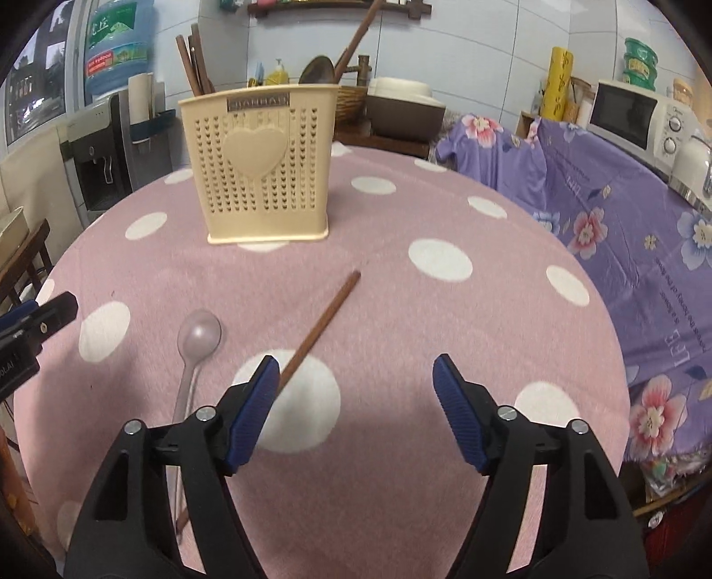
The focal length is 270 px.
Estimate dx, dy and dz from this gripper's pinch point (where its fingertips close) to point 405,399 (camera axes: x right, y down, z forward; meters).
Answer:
(0.029, 0.033, 0.030)

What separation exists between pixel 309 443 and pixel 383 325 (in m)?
0.10

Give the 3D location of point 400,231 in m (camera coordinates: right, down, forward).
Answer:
(0.051, -0.064, 0.305)

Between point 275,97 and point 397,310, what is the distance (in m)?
0.20

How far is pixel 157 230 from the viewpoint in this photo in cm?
27.9

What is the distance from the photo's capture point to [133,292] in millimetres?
200

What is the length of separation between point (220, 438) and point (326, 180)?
228 mm

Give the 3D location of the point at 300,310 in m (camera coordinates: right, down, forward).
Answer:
(-0.043, 0.017, 0.207)

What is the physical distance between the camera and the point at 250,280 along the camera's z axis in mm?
226

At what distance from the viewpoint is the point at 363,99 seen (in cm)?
74.1

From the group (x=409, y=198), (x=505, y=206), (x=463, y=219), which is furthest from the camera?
(x=505, y=206)

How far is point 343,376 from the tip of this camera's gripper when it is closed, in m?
0.04

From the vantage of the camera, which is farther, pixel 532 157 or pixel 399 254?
pixel 532 157

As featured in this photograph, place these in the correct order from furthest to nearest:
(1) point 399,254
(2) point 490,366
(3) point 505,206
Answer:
1. (3) point 505,206
2. (1) point 399,254
3. (2) point 490,366

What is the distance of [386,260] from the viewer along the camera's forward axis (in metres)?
0.26

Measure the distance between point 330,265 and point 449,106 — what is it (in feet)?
3.75

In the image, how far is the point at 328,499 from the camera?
0.11 metres

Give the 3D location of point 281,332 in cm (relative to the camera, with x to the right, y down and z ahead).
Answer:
(-5.3, 3.2, 18.9)

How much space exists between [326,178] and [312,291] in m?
0.10

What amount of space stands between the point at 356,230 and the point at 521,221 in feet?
0.91

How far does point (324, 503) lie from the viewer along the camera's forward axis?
0.11m

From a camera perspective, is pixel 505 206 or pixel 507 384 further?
pixel 505 206

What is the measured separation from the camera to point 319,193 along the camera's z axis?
0.24 metres

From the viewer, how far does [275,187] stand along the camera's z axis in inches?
9.26

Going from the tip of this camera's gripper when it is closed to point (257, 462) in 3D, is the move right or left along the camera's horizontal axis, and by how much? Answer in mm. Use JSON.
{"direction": "left", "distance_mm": 55}

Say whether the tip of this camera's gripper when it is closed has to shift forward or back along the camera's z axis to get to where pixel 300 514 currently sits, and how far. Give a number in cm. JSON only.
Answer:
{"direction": "back", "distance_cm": 2.7}

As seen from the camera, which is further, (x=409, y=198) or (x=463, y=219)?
(x=409, y=198)
